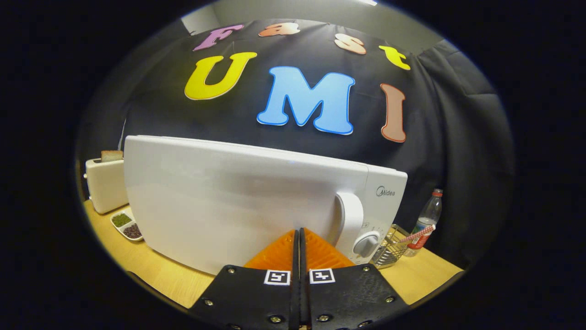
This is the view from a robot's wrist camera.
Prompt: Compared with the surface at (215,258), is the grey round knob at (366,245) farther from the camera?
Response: yes

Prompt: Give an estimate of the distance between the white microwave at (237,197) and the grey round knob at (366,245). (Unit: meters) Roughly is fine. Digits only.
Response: 0.16

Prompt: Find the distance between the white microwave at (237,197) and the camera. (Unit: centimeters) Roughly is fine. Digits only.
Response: 12

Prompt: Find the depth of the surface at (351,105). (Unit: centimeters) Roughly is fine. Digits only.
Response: 48

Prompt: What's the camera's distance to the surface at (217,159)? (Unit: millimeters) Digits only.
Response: 110

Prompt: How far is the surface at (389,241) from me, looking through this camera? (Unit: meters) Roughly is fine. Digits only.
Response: 0.22

